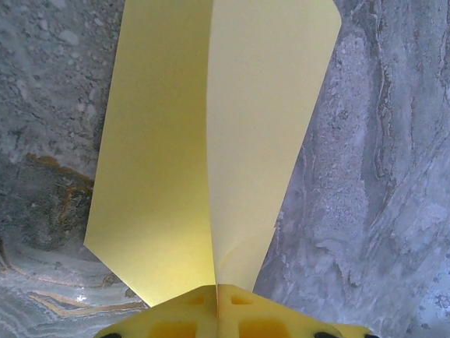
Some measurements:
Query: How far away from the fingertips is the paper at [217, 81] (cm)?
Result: 7.3 cm, roughly.
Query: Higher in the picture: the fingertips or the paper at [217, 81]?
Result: In the picture, the paper at [217, 81] appears higher than the fingertips.
